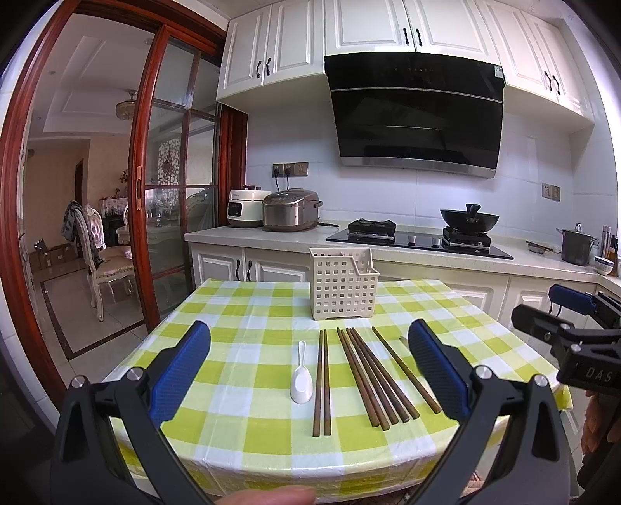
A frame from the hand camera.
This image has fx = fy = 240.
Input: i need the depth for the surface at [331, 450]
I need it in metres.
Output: 0.206 metres.
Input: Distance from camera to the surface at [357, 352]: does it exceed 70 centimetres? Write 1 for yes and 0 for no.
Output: 0
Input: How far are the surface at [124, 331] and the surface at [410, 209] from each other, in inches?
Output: My estimate is 92.2 inches.
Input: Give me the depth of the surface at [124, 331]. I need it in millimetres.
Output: The depth is 1506 millimetres.
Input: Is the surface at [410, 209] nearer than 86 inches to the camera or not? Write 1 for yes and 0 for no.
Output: 1
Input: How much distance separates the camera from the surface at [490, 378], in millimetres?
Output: Approximately 59 millimetres.
